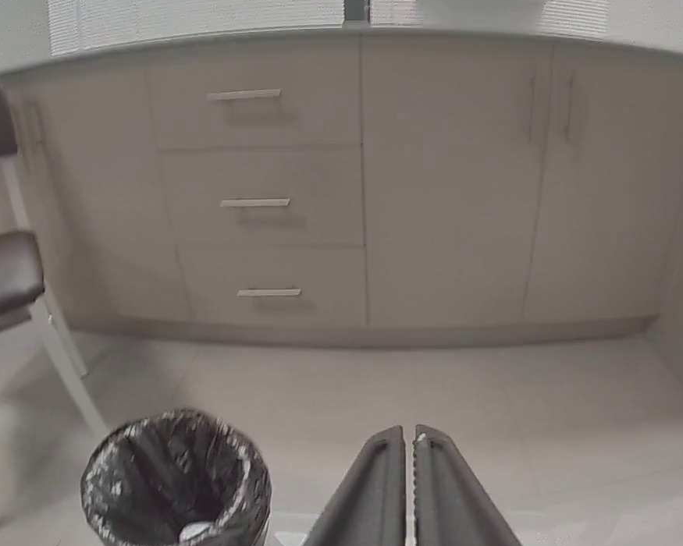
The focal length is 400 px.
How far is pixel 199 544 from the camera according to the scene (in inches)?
16.63

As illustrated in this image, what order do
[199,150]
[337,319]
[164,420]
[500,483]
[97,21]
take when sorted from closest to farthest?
[164,420] < [500,483] < [199,150] < [337,319] < [97,21]

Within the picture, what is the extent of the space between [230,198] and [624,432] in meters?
1.012

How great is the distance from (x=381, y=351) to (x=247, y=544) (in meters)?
0.666

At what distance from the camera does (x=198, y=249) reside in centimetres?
94.0

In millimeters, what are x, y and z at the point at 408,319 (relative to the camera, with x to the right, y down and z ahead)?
(161, 114, 973)

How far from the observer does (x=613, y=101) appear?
0.656 meters

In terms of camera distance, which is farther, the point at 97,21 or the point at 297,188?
the point at 97,21

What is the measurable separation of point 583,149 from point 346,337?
74.1cm

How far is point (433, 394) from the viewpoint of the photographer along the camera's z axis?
93.0 cm

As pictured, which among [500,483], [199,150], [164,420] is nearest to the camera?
[164,420]

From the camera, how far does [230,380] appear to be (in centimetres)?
101.8

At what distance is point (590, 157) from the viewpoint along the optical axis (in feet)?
2.366

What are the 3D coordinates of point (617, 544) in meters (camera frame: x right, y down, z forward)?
(0.455, 0.494, 0.543)

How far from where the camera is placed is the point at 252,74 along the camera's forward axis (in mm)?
724

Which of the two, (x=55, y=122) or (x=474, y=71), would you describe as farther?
(x=55, y=122)

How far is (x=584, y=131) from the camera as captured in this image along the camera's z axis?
2.281 feet

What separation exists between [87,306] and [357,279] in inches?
30.94

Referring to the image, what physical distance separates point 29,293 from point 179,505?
386 millimetres

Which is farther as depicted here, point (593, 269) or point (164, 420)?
point (593, 269)

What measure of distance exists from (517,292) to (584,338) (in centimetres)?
34.0

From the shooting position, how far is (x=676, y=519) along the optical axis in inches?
21.40

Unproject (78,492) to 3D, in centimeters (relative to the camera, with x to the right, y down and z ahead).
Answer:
(-54.0, 45.3, 71.4)
